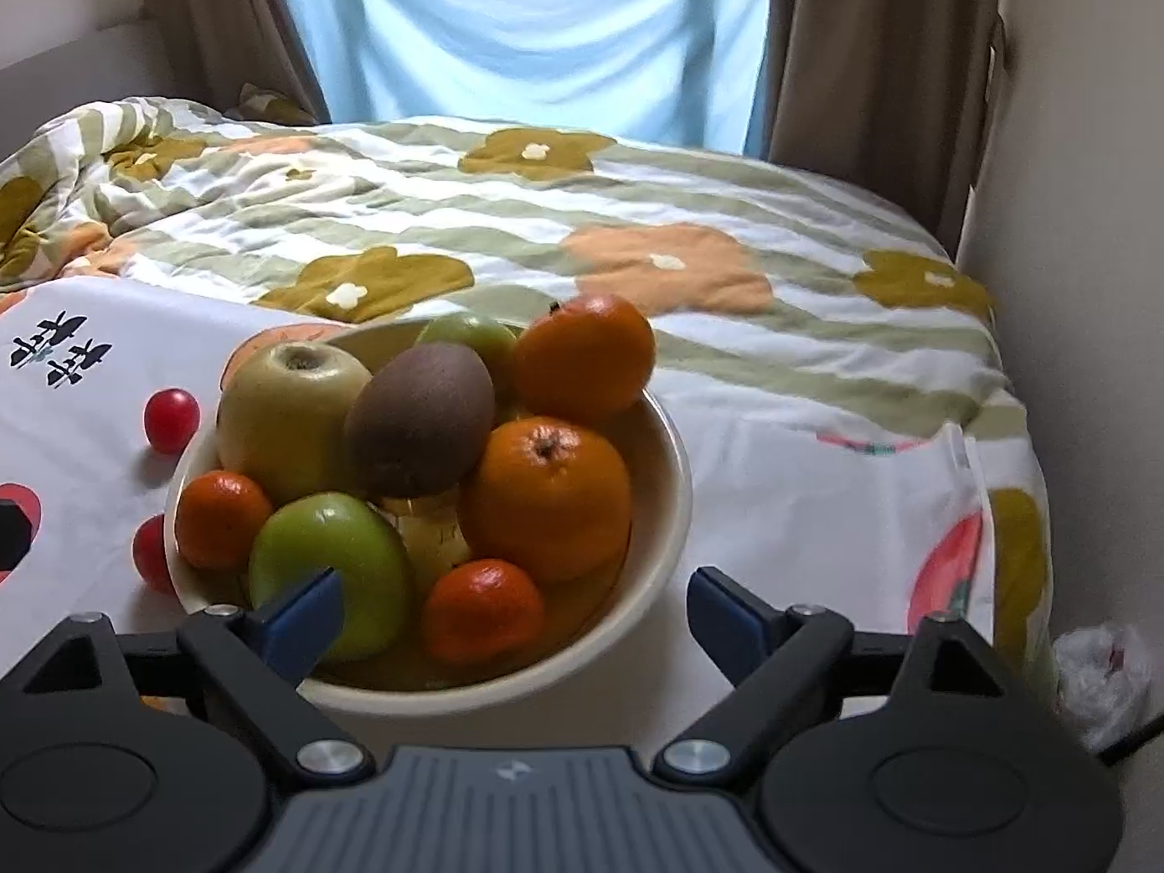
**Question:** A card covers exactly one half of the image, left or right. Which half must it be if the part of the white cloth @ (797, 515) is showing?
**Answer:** Left.

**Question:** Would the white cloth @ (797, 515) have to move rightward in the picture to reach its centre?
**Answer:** No.

